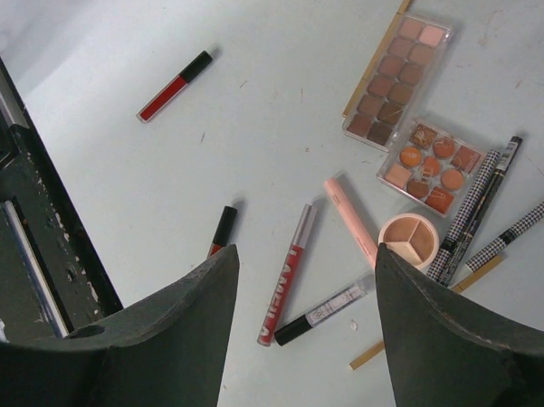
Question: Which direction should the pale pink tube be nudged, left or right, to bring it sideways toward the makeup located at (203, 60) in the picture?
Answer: left

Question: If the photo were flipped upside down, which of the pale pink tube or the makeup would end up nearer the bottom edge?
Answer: the makeup

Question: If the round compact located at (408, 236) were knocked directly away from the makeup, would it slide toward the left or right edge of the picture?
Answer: right

